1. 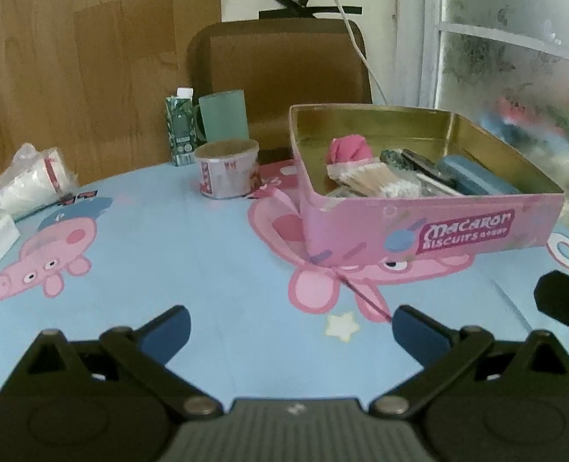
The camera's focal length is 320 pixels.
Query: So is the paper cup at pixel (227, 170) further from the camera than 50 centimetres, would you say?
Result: No.
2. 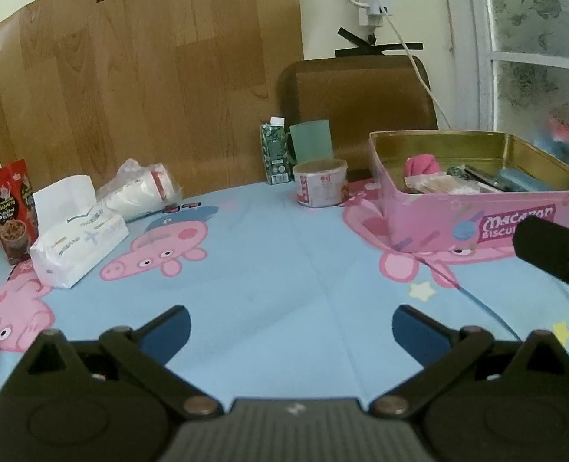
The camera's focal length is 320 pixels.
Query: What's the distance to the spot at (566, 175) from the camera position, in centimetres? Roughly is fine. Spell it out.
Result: Thirty-three centimetres.
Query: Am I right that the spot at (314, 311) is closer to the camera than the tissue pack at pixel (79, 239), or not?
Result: Yes.
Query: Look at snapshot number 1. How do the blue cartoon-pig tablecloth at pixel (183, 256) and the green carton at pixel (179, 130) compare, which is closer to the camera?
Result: The blue cartoon-pig tablecloth.
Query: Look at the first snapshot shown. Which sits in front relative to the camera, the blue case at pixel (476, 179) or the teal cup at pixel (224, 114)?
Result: The blue case.
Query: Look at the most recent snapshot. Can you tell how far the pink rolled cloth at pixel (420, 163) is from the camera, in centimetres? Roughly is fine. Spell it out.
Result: Forty-three centimetres.
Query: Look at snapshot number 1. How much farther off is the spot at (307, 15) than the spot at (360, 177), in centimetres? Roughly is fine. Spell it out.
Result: Twenty centimetres.
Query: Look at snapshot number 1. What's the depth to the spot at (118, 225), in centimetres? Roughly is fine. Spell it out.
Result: Thirty-five centimetres.
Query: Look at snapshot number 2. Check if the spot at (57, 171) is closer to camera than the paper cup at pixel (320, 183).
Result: No.
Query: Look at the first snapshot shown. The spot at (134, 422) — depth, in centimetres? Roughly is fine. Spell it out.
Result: Five centimetres.
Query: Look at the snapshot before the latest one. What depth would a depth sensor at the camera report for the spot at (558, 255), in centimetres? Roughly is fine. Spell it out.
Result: Twenty-seven centimetres.
